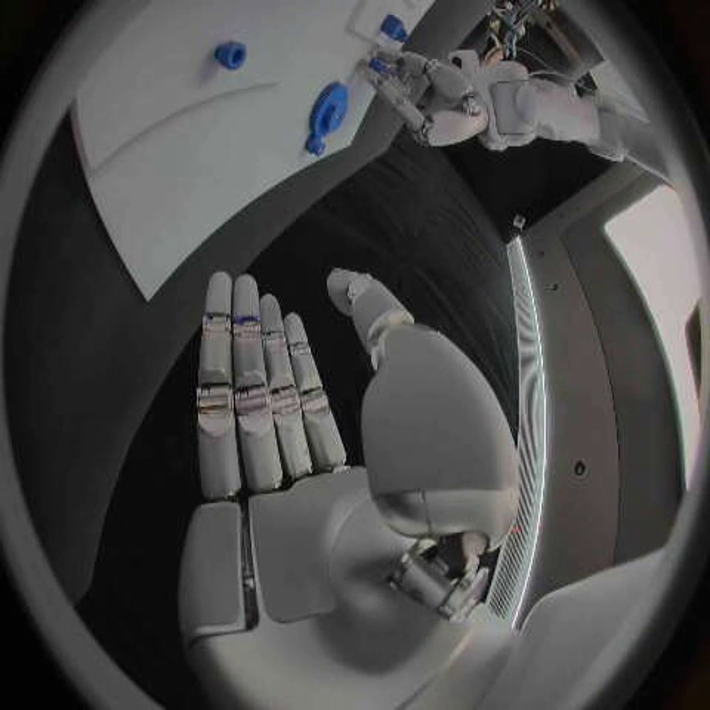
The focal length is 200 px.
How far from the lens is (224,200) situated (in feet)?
0.496

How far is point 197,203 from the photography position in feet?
0.401

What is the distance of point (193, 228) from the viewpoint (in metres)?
0.134

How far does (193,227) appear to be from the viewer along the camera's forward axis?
133 millimetres

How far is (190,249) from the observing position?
5.70 inches

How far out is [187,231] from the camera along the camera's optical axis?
12.9 cm

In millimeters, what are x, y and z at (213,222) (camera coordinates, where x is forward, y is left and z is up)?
(157, 137, 107)

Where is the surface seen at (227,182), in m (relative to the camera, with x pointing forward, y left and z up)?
(0.140, 0.115, 0.129)

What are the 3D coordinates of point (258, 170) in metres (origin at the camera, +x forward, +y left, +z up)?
(0.167, 0.098, 0.158)

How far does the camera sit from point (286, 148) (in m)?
0.179

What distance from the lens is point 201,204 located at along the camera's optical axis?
0.128 m

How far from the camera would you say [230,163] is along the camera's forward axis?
127 millimetres
